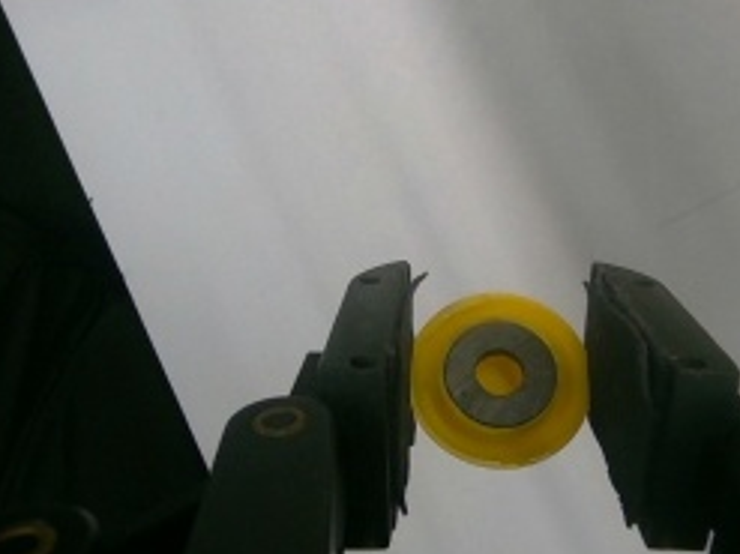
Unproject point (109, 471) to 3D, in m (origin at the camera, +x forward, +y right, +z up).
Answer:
(0.347, -0.133, -0.101)

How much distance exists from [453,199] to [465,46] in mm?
67

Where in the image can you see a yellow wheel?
(501, 381)

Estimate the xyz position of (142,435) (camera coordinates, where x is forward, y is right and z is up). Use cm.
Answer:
(34.9, -11.6, -8.3)

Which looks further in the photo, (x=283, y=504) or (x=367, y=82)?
(x=367, y=82)

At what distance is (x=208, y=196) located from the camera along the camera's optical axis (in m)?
0.290

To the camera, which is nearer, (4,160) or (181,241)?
(181,241)

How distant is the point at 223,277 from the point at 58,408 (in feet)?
0.467

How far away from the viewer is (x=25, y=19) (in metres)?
0.315

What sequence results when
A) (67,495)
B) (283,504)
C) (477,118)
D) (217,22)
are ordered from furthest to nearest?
(67,495) > (217,22) > (477,118) > (283,504)

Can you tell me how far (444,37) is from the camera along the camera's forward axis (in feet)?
0.921

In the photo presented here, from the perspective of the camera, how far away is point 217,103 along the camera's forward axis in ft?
0.965

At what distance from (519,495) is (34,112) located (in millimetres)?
320

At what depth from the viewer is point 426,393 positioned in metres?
0.093

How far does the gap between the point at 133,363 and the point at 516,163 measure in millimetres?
228

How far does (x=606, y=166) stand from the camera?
10.32 inches

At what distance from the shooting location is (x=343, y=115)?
284 mm

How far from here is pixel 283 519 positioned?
60 mm
